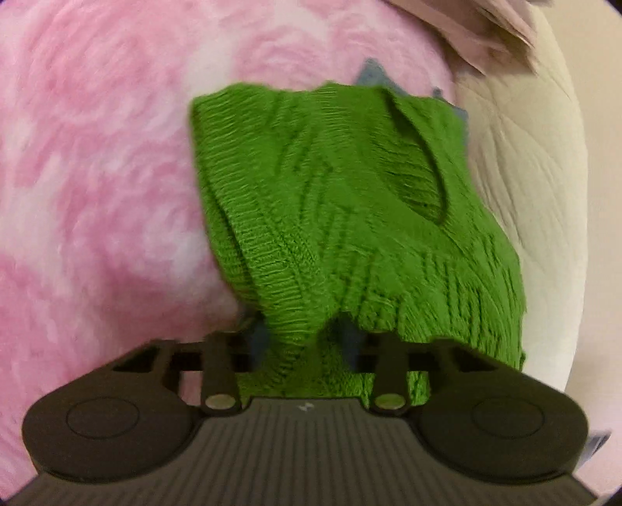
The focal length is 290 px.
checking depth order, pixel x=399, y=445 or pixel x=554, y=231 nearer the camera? Pixel x=399, y=445.
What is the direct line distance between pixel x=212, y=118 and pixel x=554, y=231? Roughly 20.4 in.
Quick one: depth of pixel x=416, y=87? Roughly 14.0 in.
